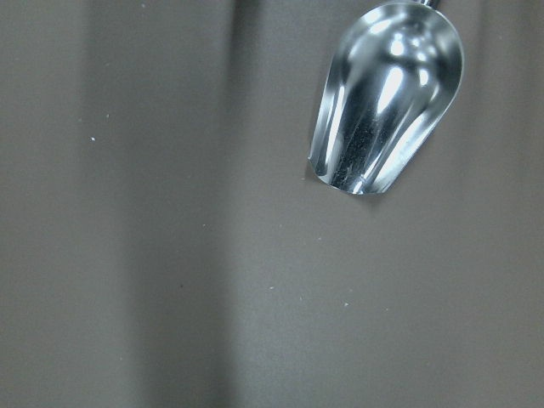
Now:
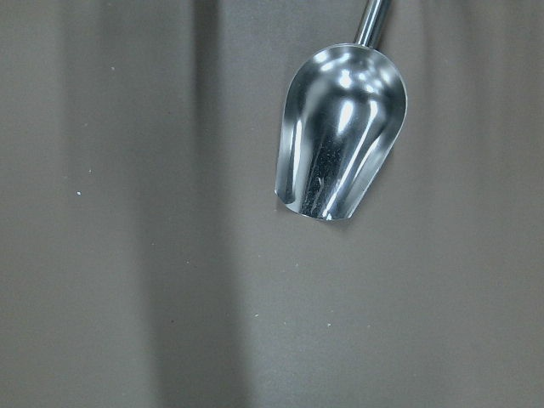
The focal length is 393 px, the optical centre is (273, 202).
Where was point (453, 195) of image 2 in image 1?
[490, 181]
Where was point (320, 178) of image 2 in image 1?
[354, 149]
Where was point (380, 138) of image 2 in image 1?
[426, 110]
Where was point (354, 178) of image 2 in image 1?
[393, 152]
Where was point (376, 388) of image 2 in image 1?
[386, 374]
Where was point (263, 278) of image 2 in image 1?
[283, 249]
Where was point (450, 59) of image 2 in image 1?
[504, 37]
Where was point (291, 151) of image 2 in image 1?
[329, 118]
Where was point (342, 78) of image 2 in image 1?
[394, 42]
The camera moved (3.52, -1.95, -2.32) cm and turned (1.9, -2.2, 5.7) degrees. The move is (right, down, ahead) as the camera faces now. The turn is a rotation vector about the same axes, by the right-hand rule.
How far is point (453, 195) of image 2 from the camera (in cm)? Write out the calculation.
Same point in image 1: (490, 181)
Lens distortion: small
Without the rotation = (490, 181) rotated by (-1.9, 2.2, -5.7) degrees = (507, 171)
Parallax in x = 507 − 453 = 54 px
Pixels from centre = 507 − 273 = 234 px
Depth = (focal length × move right − pixels from centre × move ahead) ÷ parallax = (393 × 3.52 − 234 × (-2.32)) ÷ 54 = (1383.36 − (-542.88)) ÷ 54 = 1926.24 ÷ 54 = 35.7 cm
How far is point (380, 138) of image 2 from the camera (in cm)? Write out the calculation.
Same point in image 1: (426, 110)
Lens distortion: small
Without the rotation = (426, 110) rotated by (-1.9, 2.2, -5.7) degrees = (433, 107)
Parallax in x = 433 − 380 = 53 px
Pixels from centre = 433 − 273 = 160 px
Depth = (focal length × move right − pixels from centre × move ahead) ÷ parallax = (393 × 3.52 − 160 × (-2.32)) ÷ 53 = (1383.36 − (-371.2)) ÷ 53 = 1754.56 ÷ 53 = 33.1 cm
